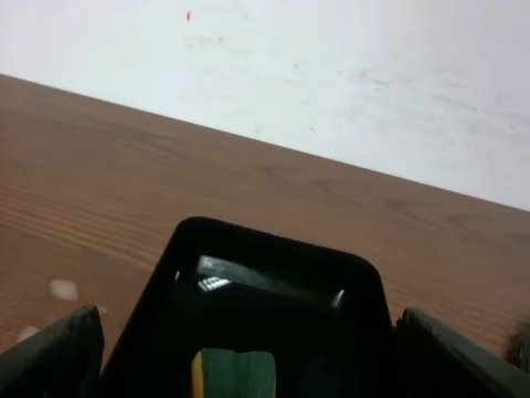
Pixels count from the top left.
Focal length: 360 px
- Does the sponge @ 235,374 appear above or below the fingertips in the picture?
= Below
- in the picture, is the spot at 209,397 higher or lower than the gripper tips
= Lower
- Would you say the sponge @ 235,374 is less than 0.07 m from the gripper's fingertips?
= No
